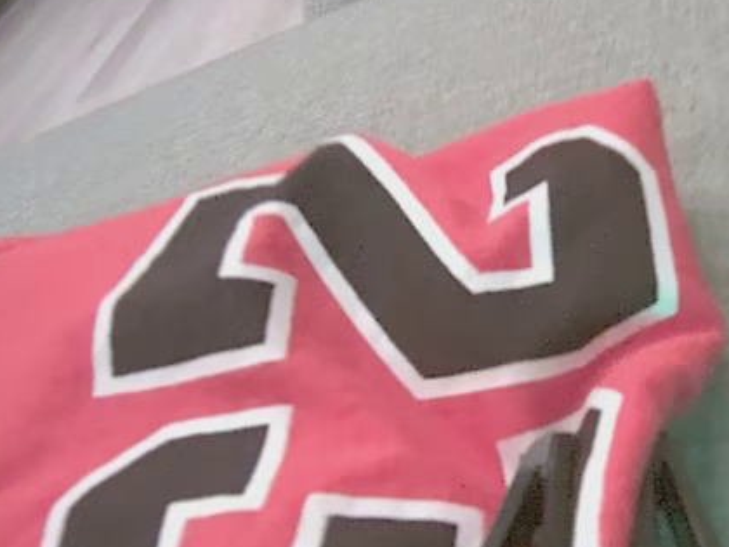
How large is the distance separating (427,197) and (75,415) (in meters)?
0.054

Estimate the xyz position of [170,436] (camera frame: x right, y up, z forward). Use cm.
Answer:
(-2.3, -2.0, 11.2)

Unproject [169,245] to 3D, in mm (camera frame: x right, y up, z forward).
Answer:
(-27, 3, 137)

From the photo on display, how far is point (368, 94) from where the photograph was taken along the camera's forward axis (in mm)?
235

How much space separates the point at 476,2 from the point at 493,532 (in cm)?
19.6

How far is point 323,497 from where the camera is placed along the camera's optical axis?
95 millimetres

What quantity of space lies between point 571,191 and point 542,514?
0.152 feet

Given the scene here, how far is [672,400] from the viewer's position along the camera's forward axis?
93 millimetres

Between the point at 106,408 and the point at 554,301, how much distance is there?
0.196 ft

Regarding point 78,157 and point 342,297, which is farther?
point 78,157

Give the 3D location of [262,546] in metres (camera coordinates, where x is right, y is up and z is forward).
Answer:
(-0.011, -0.029, 0.093)

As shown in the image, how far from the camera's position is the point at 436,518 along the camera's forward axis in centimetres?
9.1

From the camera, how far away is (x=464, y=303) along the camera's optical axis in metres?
0.108

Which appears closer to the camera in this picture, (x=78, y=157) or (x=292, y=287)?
(x=292, y=287)

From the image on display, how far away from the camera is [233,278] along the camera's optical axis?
0.122 meters

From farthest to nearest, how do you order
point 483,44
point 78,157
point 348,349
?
1. point 78,157
2. point 483,44
3. point 348,349

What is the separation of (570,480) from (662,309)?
1.06 inches

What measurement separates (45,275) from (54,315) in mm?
16

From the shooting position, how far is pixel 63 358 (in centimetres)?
13.0

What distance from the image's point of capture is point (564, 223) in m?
0.109

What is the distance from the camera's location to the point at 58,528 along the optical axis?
0.360ft

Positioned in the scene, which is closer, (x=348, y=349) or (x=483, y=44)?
(x=348, y=349)

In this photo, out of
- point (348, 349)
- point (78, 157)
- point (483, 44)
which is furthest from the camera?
point (78, 157)
